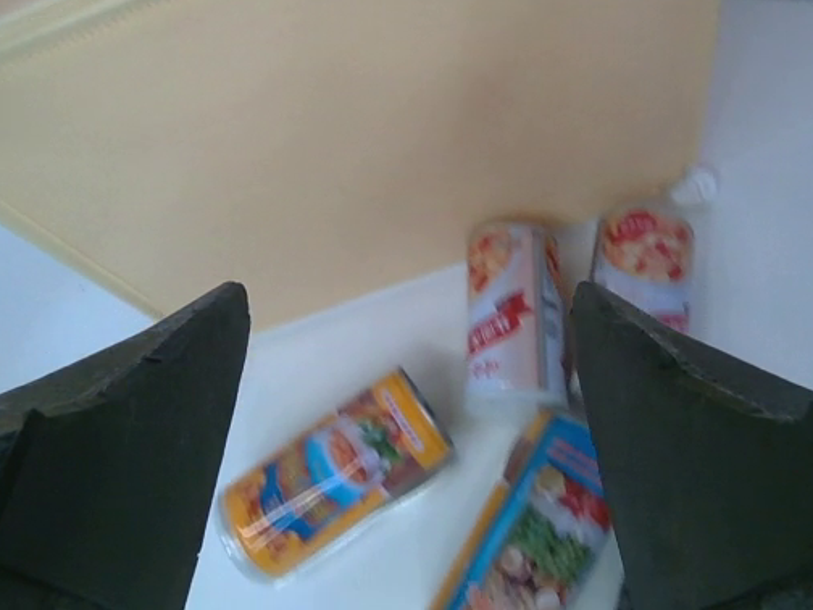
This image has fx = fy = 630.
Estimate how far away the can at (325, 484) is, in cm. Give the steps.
Physical size ≈ 14.5 cm
Endpoints: (229, 553), (432, 410)
Size in pixels = sqrt((432 - 229)^2 + (553 - 410)^2) = 248 px
Depth = focal length * physical size / size in pixels = 630 * 14.5 / 248 = 36.8 cm
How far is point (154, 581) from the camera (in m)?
0.095
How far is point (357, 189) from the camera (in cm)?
38.5
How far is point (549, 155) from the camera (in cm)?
40.2
